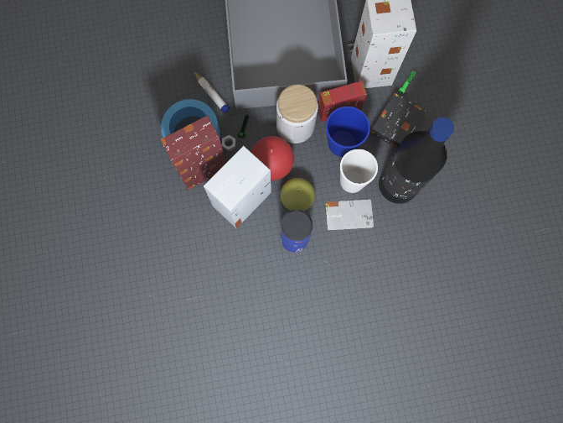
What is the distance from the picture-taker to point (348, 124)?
1.101m

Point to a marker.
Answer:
[212, 93]

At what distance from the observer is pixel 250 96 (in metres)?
1.084

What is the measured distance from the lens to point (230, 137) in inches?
43.71

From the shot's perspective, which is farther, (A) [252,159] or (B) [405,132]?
(B) [405,132]

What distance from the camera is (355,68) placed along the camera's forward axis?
3.692 feet

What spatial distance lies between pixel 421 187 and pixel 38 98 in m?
0.760

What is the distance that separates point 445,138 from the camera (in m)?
0.812

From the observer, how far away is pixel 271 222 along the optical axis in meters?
1.089

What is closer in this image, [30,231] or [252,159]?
[252,159]

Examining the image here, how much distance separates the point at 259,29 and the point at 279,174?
1.067 feet

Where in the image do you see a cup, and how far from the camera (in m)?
(346,130), 1.122 m

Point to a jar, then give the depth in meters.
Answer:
(296, 113), 1.009 meters

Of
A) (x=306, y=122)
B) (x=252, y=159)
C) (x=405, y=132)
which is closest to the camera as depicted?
(x=252, y=159)

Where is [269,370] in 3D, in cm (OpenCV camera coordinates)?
(-2.2, 28.3, 103.1)

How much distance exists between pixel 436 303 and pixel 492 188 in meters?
0.245

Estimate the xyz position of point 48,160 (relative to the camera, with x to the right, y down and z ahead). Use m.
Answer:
(-0.453, -0.098, 1.111)

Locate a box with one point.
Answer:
(397, 120)

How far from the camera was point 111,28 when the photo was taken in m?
1.173

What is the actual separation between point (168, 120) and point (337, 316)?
1.567 feet

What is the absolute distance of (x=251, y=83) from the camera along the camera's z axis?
1.146 m
